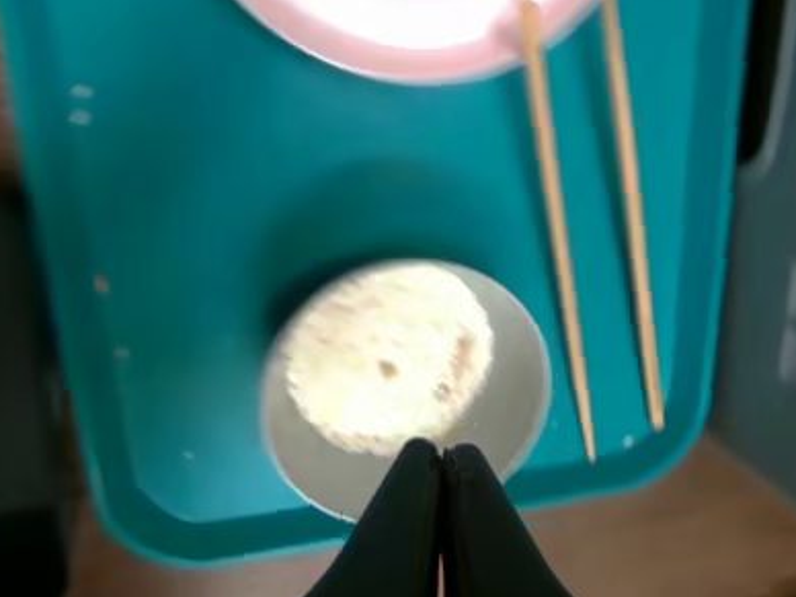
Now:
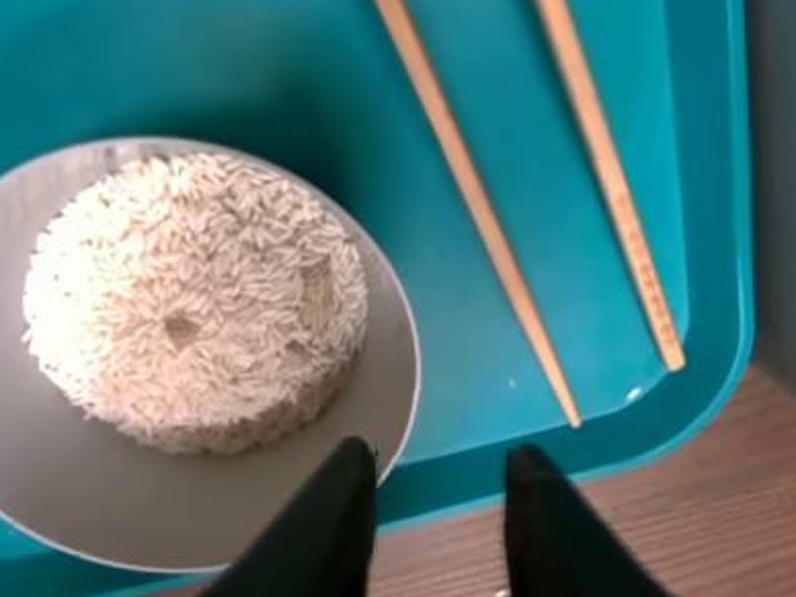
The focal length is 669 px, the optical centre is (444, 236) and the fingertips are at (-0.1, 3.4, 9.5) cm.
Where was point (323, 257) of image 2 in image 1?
[473, 334]
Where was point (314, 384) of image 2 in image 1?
[448, 415]
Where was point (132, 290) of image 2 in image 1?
[362, 342]
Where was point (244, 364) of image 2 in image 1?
[415, 397]
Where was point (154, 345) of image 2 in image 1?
[370, 378]
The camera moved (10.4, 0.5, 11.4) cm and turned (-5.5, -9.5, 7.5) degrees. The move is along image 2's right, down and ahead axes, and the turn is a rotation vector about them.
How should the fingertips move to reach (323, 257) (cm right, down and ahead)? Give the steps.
Match in image 1: (473, 334)
Lens distortion: small
With the camera's turn undone = (473, 334) rotated by (5.5, 9.5, -7.5) degrees = (594, 259)
Disparity in x = 594 - 323 = 271 px
Pixels from centre = 594 - 444 = 150 px
Depth = (focal length × move right - pixels from centre × move ahead) / disparity = (669 × 10.4 - 150 × 11.4) / 271 = (6957.6 - 1710) / 271 = 5247.6 / 271 = 19.4 cm
Right of the camera = (x - centre x) × depth / focal length = (323 - 444) × 19.4 / 669 = -3.5 cm
Down from the camera = (y - centre y) × depth / focal length = (257 - 236) × 19.4 / 669 = 0.6 cm
Offset = (right, down, depth) - fingertips = (-3.5, 0.6, 19.4) - (-0.1, 3.4, 9.5) = (-3.4, -2.8, 9.9) cm
Would the fingertips close on that exact spot? no
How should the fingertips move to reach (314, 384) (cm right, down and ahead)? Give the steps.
Match in image 1: (448, 415)
Lens distortion: small
With the camera's turn undone = (448, 415) rotated by (5.5, 9.5, -7.5) degrees = (578, 341)
Disparity in x = 578 - 314 = 264 px
Pixels from centre = 578 - 444 = 134 px
Depth = (focal length × move right - pixels from centre × move ahead) / disparity = (669 × 10.4 - 134 × 11.4) / 264 = (6957.6 - 1527.6) / 264 = 5430 / 264 = 20.6 cm
Right of the camera = (x - centre x) × depth / focal length = (314 - 444) × 20.6 / 669 = -4.0 cm
Down from the camera = (y - centre y) × depth / focal length = (384 - 236) × 20.6 / 669 = 4.6 cm
Offset = (right, down, depth) - fingertips = (-4.0, 4.6, 20.6) - (-0.1, 3.4, 9.5) = (-3.9, 1.2, 11.1) cm
Would the fingertips close on that exact spot? no
